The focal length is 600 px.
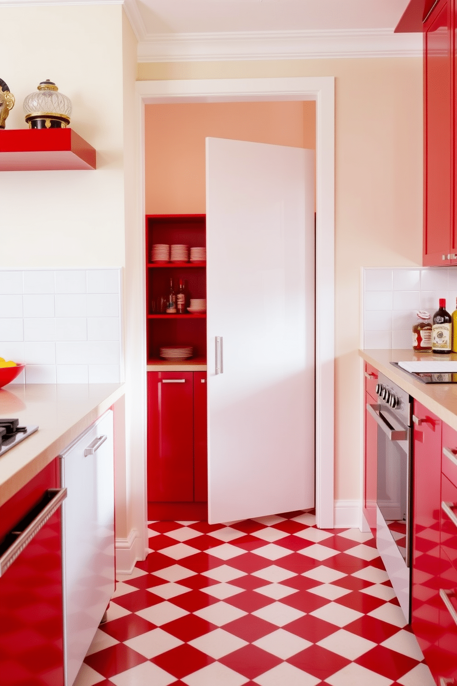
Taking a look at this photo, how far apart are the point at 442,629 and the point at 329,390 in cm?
159

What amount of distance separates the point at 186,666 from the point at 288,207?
2251mm

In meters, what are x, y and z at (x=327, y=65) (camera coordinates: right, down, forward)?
(0.51, -1.42, 3.07)

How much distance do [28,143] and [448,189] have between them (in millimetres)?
1737

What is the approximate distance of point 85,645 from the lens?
6.16ft

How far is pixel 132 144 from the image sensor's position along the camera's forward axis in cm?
285

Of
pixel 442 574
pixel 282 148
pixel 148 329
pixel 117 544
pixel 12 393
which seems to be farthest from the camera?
pixel 148 329

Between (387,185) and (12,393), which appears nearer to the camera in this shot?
(12,393)

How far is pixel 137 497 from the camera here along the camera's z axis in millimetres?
2914

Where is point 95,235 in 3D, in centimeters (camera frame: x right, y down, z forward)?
(-59, -48, 264)

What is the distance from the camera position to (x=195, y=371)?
3459 millimetres

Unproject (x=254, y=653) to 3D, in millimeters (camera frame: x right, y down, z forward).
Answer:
(90, 1098, 2111)

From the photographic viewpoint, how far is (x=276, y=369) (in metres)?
3.28

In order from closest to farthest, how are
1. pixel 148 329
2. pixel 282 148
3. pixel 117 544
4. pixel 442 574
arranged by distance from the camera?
pixel 442 574, pixel 117 544, pixel 282 148, pixel 148 329

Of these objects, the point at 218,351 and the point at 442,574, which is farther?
the point at 218,351

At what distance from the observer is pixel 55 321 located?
261 cm

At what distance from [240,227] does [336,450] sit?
1.30m

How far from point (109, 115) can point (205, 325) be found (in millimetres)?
1775

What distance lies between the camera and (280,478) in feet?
10.9

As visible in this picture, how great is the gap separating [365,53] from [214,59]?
2.53ft

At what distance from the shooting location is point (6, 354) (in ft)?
8.54

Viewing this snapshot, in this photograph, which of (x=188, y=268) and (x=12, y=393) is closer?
(x=12, y=393)

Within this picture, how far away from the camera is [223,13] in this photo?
2766 millimetres
